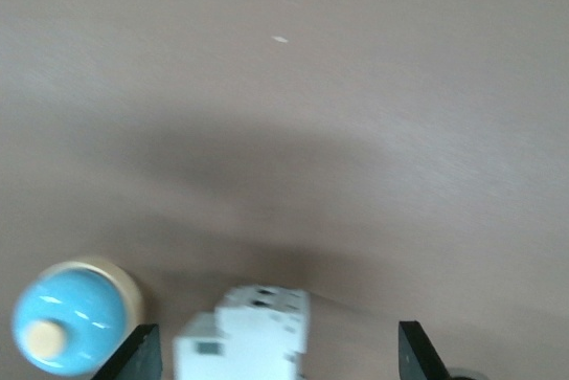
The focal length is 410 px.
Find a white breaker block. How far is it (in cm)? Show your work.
Position in the image: (236, 353)
Edges: (174, 358), (299, 358)
Apparent size = 299 - 174 = 125 px
True size ≈ 6.5 cm
Depth = focal length * true size / apparent size = 410 * 6.5 / 125 = 21.3 cm
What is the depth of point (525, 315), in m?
0.228
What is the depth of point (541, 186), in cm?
22.3
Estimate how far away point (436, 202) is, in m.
0.227
